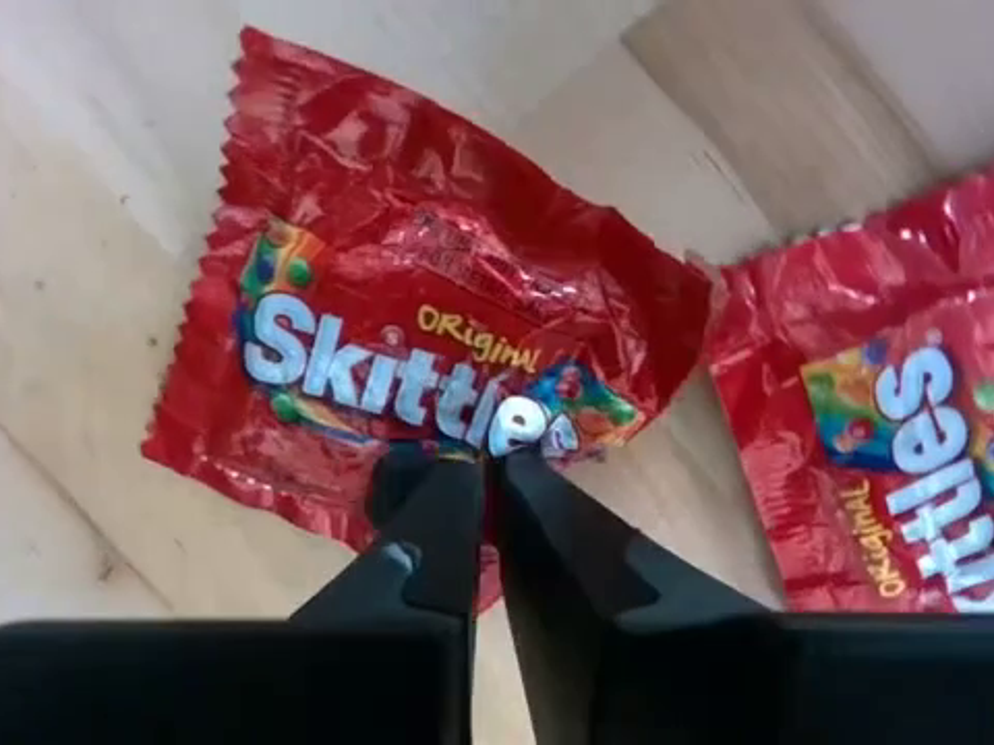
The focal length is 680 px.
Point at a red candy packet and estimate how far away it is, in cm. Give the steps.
Pixel: (423, 288)
Edges: (207, 250), (646, 419)
Size in pixels = sqrt((646 - 207)^2 + (419 - 250)^2) = 470 px
Real size ≈ 7.3 cm
Depth = focal length * real size / size in pixels = 680 * 7.3 / 470 = 10.6 cm
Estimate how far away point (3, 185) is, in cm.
10.8
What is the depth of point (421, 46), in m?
0.099
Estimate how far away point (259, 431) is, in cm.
10.9
